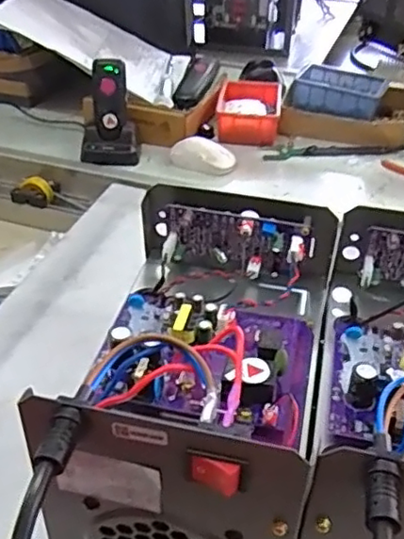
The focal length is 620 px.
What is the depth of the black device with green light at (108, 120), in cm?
90.6
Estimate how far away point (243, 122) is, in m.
1.00
